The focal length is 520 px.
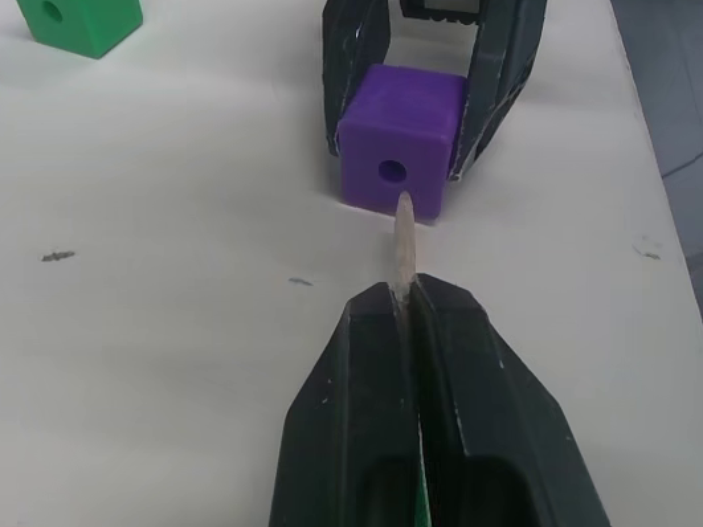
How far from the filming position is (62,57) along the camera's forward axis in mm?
185

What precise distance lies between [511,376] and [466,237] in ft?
0.260

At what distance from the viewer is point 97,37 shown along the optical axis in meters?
0.178

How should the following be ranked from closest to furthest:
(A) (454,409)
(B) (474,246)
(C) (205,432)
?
(A) (454,409) < (C) (205,432) < (B) (474,246)

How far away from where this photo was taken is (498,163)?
0.532 feet

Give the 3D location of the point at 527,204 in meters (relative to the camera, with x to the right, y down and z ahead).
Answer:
(0.051, -0.017, 0.153)

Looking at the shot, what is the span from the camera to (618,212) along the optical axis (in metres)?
0.151

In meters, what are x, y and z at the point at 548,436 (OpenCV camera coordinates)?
(0.023, 0.020, 0.062)

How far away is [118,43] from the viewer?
7.47 inches

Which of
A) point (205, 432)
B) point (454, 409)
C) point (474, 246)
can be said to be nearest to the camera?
point (454, 409)

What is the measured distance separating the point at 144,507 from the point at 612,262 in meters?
0.125

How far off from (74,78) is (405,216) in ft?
0.424

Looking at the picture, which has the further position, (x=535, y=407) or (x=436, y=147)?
(x=436, y=147)

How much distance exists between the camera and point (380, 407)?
0.063 metres

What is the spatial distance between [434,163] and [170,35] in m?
0.130

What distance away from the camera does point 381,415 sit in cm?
6.2

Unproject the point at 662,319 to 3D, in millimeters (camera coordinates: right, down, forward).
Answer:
(77, 14, 128)

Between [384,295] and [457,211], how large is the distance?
6.9 centimetres

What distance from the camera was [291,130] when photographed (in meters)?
0.166

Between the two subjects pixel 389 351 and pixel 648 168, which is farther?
pixel 648 168

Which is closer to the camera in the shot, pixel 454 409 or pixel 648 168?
pixel 454 409

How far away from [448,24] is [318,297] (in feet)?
0.440

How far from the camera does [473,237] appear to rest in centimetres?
14.4
